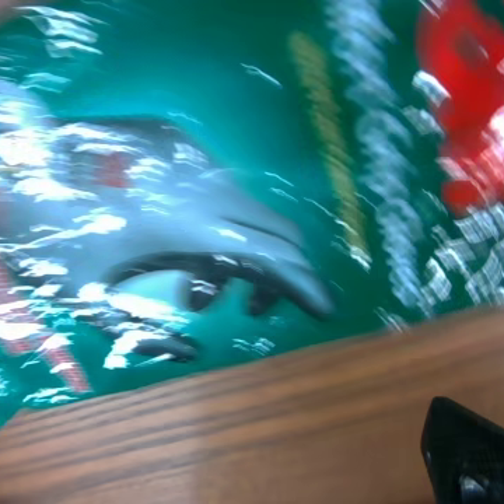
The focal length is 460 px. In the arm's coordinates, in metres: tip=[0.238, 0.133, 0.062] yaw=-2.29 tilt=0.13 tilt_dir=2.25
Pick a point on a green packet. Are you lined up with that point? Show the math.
Green packet: at (178, 188)
Spot straight below the gripper: (209, 258)
Offset right in the image ≈ -0.010 m
Offset up in the image ≈ 0.024 m
Image right, in the arm's axes = (cos(yaw), sin(yaw)) = (cos(-2.29), sin(-2.29)) = (-0.659, -0.752)
Image up, in the arm's axes = (-sin(yaw), cos(yaw)) = (0.752, -0.659)
Move = offset right · image right + offset up · image up = -0.010 · (-0.659, -0.752) + 0.024 · (0.752, -0.659) = (0.025, -0.008) m
Target = tip + move = (0.238, 0.133) + (0.025, -0.008) = (0.263, 0.125) m
Length of the move = √(0.025² + (-0.008)²) = 0.026 m
Lined up (within 0.02 m)? 0.026 ≥ 0.02, so no
